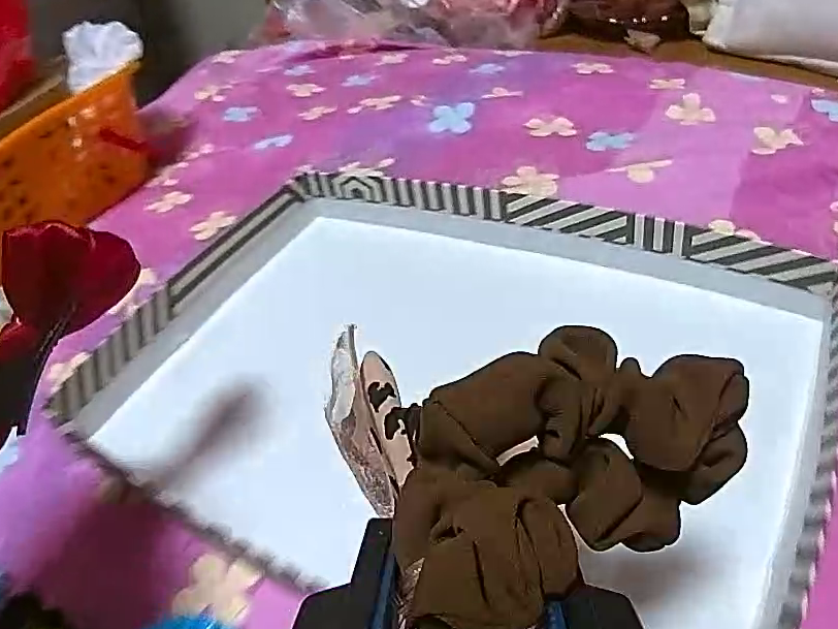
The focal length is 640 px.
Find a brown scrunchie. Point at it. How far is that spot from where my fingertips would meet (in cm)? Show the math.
Where the fingertips would meet: pixel (457, 554), depth ≈ 12.9 cm
Brown scrunchie: pixel (489, 532), depth ≈ 10.0 cm
Ahead = object depth - fingertip depth = 10.0 - 12.9 = -2.9 cm
Right of the fingertips ≈ 0.5 cm
Down from the fingertips ≈ -1.2 cm
Total distance = √(ahead² + right² + down²) = √((-2.9)² + 0.5² + (-1.2)²) = 3.2 cm
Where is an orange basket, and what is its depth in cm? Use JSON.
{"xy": [76, 159], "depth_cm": 46.8}
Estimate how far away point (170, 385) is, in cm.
31.7
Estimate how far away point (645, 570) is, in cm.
20.8
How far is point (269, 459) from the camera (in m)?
0.271
